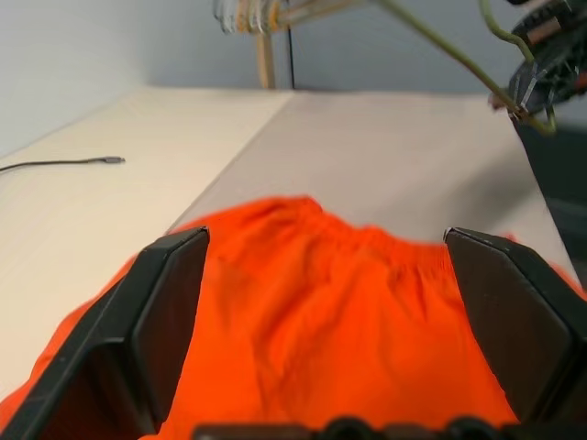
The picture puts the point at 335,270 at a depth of 27 centimetres.
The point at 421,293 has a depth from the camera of 25 centimetres.
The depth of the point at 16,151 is 59 centimetres.
